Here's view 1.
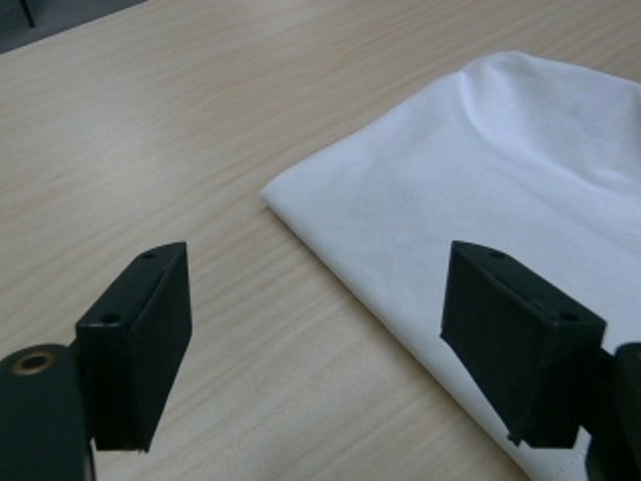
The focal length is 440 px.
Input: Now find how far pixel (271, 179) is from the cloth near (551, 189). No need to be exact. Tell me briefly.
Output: About 134 millimetres.
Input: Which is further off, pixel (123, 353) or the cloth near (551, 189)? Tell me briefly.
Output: the cloth near (551, 189)
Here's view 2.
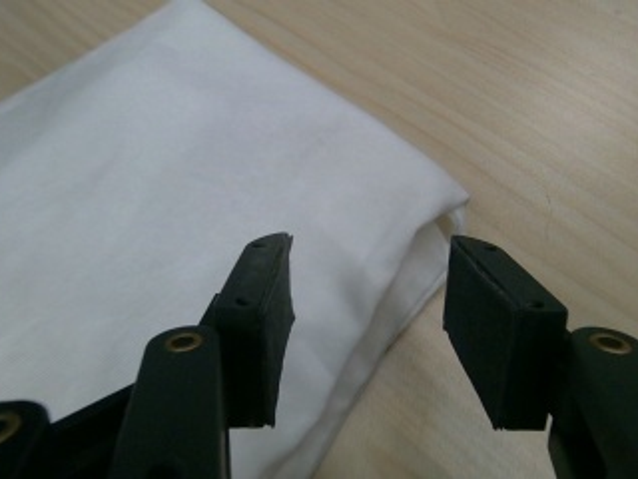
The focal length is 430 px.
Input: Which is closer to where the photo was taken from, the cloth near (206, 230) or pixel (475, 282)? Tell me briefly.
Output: Pixel (475, 282), I think.
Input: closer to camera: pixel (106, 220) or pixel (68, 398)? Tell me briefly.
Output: Pixel (68, 398) is in front.
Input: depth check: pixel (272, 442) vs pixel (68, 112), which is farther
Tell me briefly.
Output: Probably pixel (68, 112).
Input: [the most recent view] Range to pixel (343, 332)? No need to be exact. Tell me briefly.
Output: It's 128 millimetres away.
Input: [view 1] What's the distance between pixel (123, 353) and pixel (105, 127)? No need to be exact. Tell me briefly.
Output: roughly 242 millimetres
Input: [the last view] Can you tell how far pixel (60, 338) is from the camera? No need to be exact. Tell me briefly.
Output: I'd say 133 millimetres.
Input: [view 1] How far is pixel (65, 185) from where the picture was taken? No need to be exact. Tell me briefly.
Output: It's about 235 millimetres away.
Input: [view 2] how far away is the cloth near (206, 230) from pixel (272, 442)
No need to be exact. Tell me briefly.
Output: approx 68 millimetres
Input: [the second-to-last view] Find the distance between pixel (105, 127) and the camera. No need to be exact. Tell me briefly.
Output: Looks like 264 millimetres.
